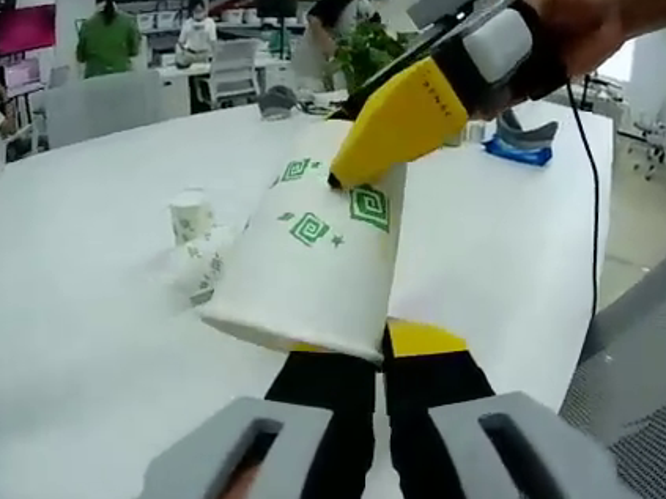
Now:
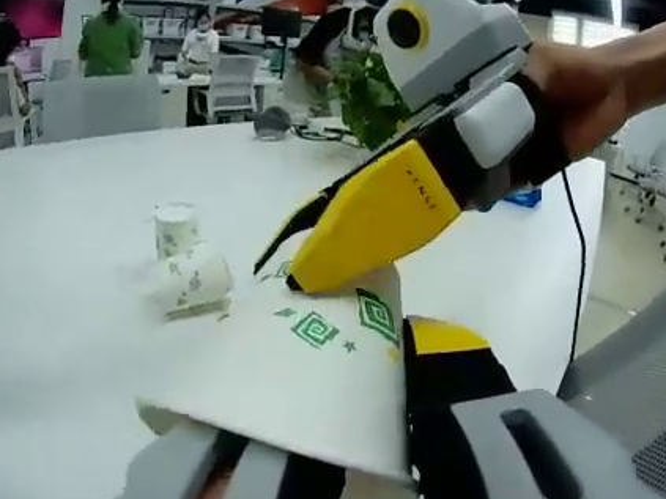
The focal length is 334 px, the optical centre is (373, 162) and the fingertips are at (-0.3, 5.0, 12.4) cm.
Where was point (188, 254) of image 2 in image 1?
[206, 237]
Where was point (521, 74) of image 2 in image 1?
[521, 1]
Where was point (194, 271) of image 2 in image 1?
[214, 253]
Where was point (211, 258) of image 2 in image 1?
[229, 239]
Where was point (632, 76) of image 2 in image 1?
[626, 4]
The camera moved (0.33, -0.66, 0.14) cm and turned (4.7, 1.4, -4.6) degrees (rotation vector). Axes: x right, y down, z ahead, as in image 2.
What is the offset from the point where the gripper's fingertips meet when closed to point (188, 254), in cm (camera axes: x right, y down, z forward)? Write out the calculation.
Same point in image 1: (206, 237)
Lens distortion: too large to triangulate
Depth by eye ≈ 30.3 cm
Right of the camera ≈ -19.5 cm
Down from the camera ≈ 9.7 cm
Offset = (right, down, depth) - fingertips = (-19.5, 9.7, 30.3) - (-0.3, 5.0, 12.4) = (-19.2, 4.7, 17.9) cm
Between the fingers? no
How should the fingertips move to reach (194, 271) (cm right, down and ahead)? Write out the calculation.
Same point in image 1: (214, 253)
Lens distortion: too large to triangulate
Depth by eye ≈ 29.1 cm
Right of the camera ≈ -18.2 cm
Down from the camera ≈ 11.1 cm
Offset = (right, down, depth) - fingertips = (-18.2, 11.1, 29.1) - (-0.3, 5.0, 12.4) = (-17.9, 6.1, 16.7) cm
Between the fingers? no
